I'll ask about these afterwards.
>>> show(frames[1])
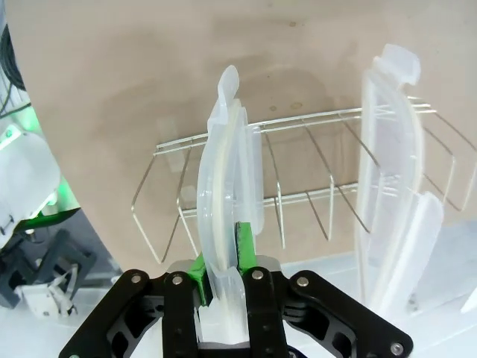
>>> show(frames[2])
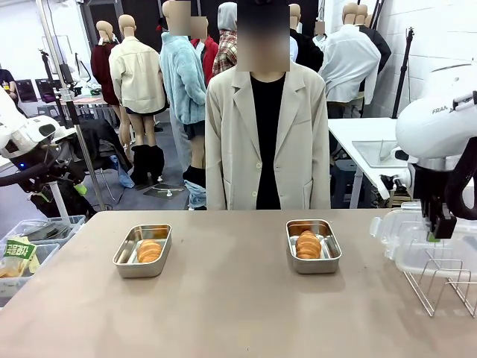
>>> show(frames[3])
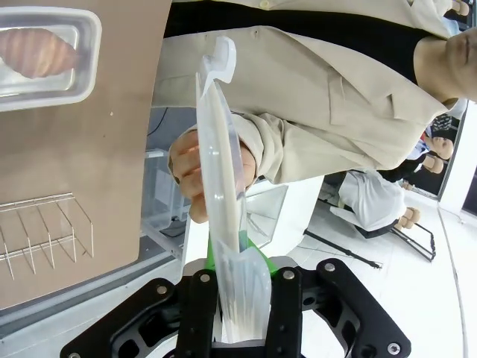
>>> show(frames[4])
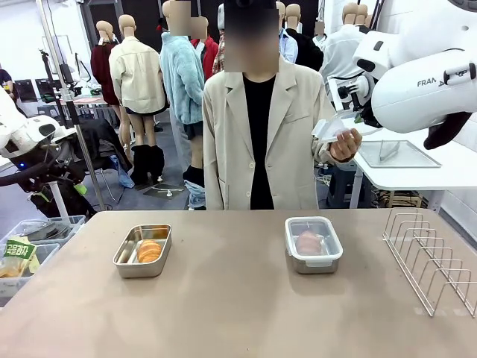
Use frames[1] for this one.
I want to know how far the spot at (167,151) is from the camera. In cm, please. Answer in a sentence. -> Judging by eye, the spot at (167,151) is 27.4 centimeters from the camera.
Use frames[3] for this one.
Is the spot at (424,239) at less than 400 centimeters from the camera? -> yes
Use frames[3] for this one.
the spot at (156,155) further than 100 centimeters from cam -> yes
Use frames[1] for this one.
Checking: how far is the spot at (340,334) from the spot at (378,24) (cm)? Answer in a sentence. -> Between the spot at (340,334) and the spot at (378,24), the distance is 25.6 centimeters.
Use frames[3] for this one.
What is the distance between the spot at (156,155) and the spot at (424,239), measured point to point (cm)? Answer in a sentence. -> A string stretched from the spot at (156,155) to the spot at (424,239) would measure 336.6 centimeters.
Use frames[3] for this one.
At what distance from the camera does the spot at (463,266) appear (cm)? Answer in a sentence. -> The scene depth at the spot at (463,266) is 244.8 centimeters.
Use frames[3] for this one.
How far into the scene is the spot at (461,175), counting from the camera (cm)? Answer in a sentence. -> Judging by eye, the spot at (461,175) is 388.8 centimeters from the camera.
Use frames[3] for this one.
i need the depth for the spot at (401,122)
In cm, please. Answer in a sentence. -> From the lens, the spot at (401,122) is about 38.6 centimeters away.
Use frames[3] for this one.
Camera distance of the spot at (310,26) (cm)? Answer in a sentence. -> The distance from the camera to the spot at (310,26) is 39.0 centimeters.
